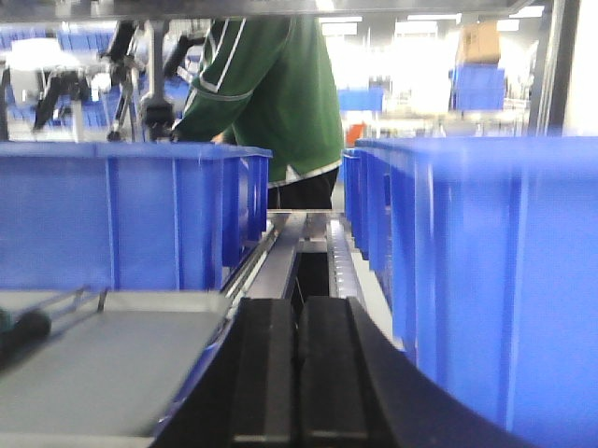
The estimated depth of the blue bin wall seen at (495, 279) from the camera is 0.226 m.
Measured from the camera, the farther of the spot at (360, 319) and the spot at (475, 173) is the spot at (475, 173).
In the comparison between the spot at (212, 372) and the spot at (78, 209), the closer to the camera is the spot at (212, 372).
